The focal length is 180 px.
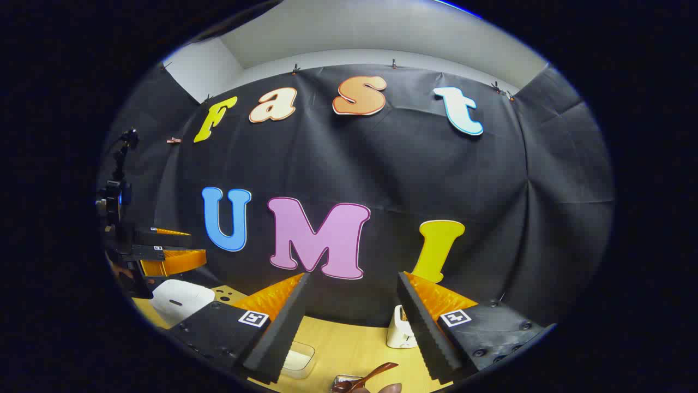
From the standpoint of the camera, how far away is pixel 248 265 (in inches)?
22.99

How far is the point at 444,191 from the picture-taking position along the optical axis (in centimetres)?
51.2

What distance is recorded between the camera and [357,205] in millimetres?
531

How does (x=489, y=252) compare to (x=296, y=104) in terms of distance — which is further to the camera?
(x=296, y=104)

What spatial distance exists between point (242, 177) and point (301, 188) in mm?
246

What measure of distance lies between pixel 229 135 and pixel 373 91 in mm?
628

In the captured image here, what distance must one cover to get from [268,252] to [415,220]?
524mm

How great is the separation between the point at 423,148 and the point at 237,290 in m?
1.099

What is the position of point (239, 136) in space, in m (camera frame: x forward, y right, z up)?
(0.552, -0.446, 0.298)

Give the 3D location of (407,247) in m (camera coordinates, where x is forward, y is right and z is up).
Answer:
(0.520, 0.183, -0.167)

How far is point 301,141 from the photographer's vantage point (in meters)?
0.553

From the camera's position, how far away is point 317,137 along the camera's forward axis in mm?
554

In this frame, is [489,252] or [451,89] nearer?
[489,252]

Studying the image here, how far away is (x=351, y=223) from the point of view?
0.532m

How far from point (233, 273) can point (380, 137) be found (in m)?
0.900

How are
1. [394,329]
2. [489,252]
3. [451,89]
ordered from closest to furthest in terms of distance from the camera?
1. [394,329]
2. [489,252]
3. [451,89]

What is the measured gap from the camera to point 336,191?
539 mm

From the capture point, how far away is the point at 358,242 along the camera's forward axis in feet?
1.748

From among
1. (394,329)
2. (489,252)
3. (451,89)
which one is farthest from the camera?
(451,89)

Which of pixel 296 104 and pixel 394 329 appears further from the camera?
pixel 296 104

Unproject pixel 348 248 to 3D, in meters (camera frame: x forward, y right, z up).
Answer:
(0.535, -0.007, -0.170)

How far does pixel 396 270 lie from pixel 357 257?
0.144m

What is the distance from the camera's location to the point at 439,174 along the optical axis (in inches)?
20.33
